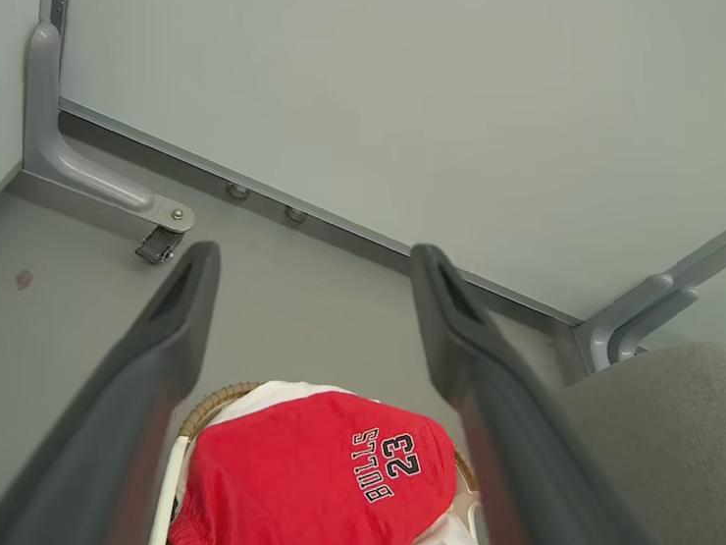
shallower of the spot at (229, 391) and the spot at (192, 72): the spot at (229, 391)
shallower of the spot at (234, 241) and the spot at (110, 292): the spot at (110, 292)
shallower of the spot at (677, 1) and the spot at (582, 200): the spot at (677, 1)
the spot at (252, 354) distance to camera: 60.6 centimetres
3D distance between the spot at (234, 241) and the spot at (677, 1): 60.0 centimetres
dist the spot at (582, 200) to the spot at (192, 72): 55.8 centimetres
